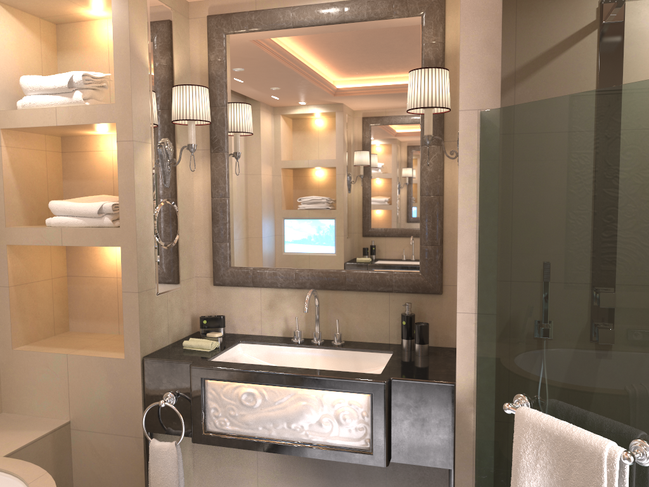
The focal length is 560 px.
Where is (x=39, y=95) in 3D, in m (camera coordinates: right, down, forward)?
(-1.26, -0.66, 2.49)

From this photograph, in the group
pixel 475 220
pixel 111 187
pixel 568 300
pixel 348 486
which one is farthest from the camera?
pixel 568 300

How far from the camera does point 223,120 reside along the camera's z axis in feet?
8.94

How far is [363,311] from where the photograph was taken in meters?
2.64

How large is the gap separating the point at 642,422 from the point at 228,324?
265 centimetres

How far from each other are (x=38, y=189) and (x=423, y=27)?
197cm

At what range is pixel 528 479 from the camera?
1485 millimetres

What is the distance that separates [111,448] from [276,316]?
935 mm

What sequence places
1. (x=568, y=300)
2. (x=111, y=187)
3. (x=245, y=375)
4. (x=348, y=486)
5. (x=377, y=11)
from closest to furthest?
(x=245, y=375), (x=377, y=11), (x=348, y=486), (x=111, y=187), (x=568, y=300)

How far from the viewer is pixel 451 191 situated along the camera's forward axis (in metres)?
2.49

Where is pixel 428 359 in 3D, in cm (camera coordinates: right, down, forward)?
(44, 48, 236)

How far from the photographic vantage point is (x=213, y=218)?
278 centimetres

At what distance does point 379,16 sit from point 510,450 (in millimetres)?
2664

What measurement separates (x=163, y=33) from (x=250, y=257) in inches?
43.4

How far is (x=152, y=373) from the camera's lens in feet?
7.90

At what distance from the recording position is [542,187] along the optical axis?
3.97 metres

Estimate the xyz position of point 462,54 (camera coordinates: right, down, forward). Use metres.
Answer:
(0.42, -0.58, 1.72)

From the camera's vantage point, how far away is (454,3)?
2.42m

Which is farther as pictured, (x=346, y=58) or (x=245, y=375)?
(x=346, y=58)

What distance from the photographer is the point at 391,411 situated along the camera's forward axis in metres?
2.13

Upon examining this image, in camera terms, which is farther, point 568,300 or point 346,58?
point 568,300

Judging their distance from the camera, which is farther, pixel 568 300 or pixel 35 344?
pixel 568 300

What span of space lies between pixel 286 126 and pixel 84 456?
1769 mm
